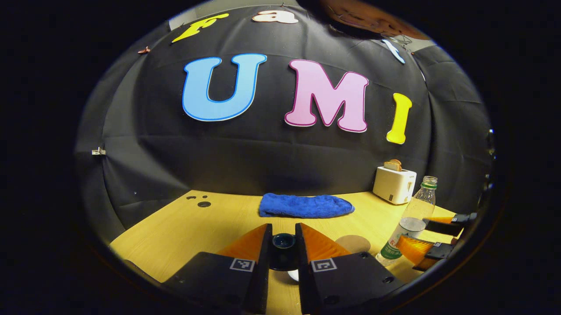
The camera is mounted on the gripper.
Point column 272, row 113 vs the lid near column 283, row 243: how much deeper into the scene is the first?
0.345 metres
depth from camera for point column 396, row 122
0.467 metres
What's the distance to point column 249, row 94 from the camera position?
0.424 metres
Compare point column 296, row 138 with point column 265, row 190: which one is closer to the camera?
point column 296, row 138
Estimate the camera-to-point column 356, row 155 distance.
0.532 metres
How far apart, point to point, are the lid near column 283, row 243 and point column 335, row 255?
0.058 metres
